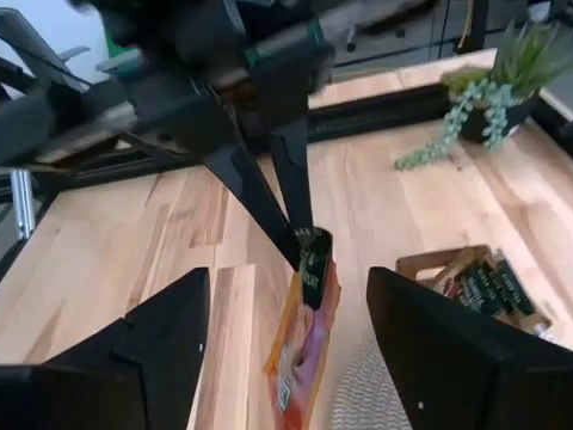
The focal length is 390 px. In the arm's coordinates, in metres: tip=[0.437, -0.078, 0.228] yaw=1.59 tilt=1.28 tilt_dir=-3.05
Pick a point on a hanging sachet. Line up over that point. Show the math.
Hanging sachet: at (302, 341)
Where the gripper would land: (306, 318)
Error right in the image ≈ -0.002 m
Error up in the image ≈ -0.003 m
Image right, in the arm's axes = (cos(yaw), sin(yaw)) = (cos(1.59), sin(1.59)) = (-0.019, 1.000)
Image up, in the arm's axes = (-sin(yaw), cos(yaw)) = (-1.000, -0.019)
Move = error right * image right + error up * image up = -0.002 * (-0.019, 1.000) + (-0.003) * (-1.000, -0.019) = (0.003, -0.002) m
Target = tip + move = (0.437, -0.078) + (0.003, -0.002) = (0.440, -0.080) m
Distance to move = sqrt(0.003^2 + (-0.002)^2) = 0.004 m
Lined up already (within 0.02 m)? 0.004 < 0.02, so yes
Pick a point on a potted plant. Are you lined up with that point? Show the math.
Potted plant: at (491, 83)
Where the gripper would land: (306, 318)
Error right in the image ≈ 0.226 m
Error up in the image ≈ 0.356 m
Image right, in the arm's axes = (cos(yaw), sin(yaw)) = (cos(1.59), sin(1.59)) = (-0.019, 1.000)
Image up, in the arm's axes = (-sin(yaw), cos(yaw)) = (-1.000, -0.019)
Move = error right * image right + error up * image up = 0.226 * (-0.019, 1.000) + 0.356 * (-1.000, -0.019) = (-0.360, 0.219) m
Target = tip + move = (0.437, -0.078) + (-0.360, 0.219) = (0.077, 0.141) m
Distance to move = sqrt((-0.360)^2 + 0.219^2) = 0.421 m
Lined up (within 0.02 m)? 0.421 >= 0.02, so no
